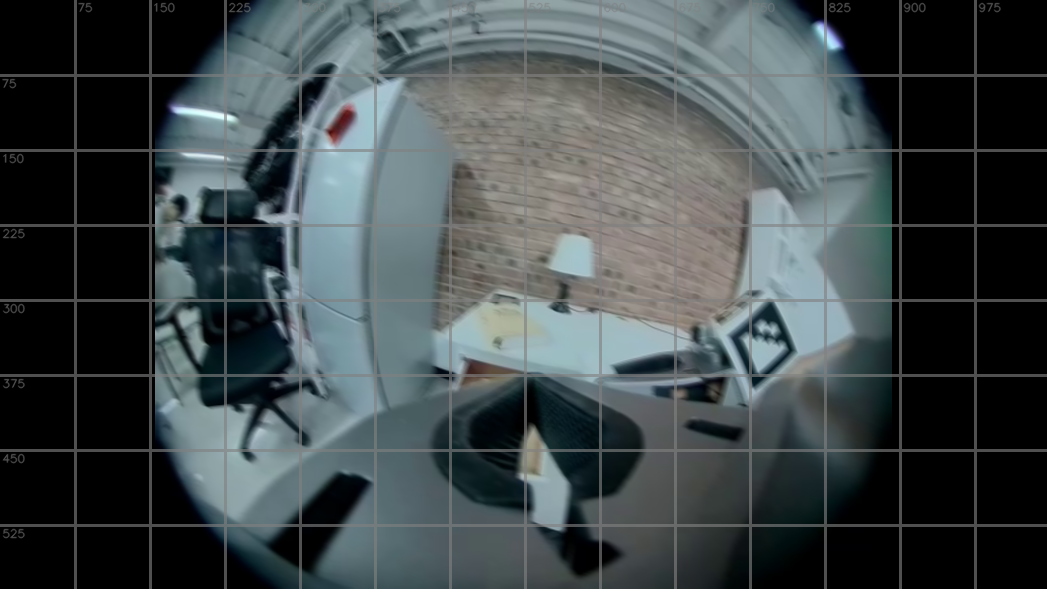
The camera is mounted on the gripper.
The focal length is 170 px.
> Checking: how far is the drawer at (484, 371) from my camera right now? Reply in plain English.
Its depth is about 59.1 centimetres.
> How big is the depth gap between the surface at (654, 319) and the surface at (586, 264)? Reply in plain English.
The surface at (654, 319) sits 26.8 centimetres further back.
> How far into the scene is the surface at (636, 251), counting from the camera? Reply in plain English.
Estimated at 93.1 centimetres.
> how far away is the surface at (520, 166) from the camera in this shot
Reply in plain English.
The surface at (520, 166) sits about 86.9 centimetres away.
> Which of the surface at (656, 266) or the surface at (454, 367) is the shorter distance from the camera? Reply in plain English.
The surface at (656, 266), I think.
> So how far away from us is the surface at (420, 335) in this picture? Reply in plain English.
The depth is 90.5 centimetres.
